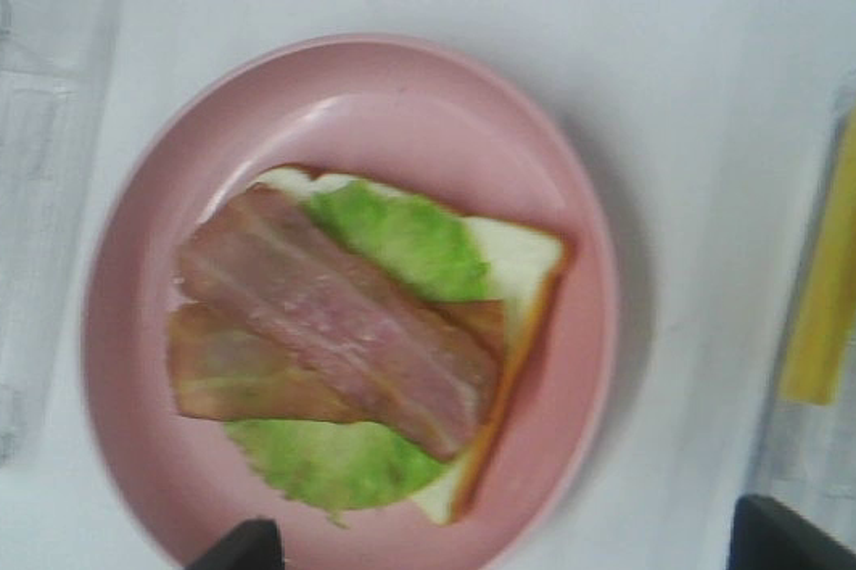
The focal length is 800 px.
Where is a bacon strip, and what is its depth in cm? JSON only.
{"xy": [259, 264], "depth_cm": 28.9}
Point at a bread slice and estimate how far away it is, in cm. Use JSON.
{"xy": [525, 256], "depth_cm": 27.3}
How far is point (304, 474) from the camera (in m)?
0.290
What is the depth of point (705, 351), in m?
0.285
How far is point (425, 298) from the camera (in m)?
0.277
